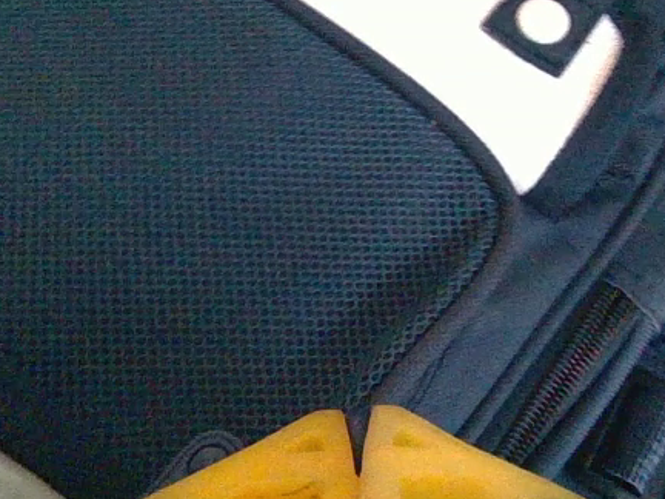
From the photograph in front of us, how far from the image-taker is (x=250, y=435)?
116mm

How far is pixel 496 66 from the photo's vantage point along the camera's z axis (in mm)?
149

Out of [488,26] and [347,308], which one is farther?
[488,26]

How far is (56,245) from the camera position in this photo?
0.122 meters

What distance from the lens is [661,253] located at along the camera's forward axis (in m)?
0.143

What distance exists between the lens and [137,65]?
13.4 cm

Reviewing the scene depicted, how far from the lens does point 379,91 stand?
0.137m

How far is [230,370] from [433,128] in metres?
0.069

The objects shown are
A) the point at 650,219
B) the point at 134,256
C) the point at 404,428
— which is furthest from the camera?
the point at 650,219

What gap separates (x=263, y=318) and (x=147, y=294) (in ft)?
0.078

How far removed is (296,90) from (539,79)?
6.3cm

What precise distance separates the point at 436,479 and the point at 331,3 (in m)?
0.118

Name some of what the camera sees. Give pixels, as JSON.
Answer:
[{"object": "mesh pocket", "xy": [160, 162]}]

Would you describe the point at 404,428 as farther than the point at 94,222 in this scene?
No

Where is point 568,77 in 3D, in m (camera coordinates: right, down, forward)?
(0.060, -0.044, 0.150)

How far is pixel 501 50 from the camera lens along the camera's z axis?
0.495ft

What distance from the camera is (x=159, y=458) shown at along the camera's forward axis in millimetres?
113

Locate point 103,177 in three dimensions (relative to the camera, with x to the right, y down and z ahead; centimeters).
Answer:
(-4.8, -1.5, 12.6)
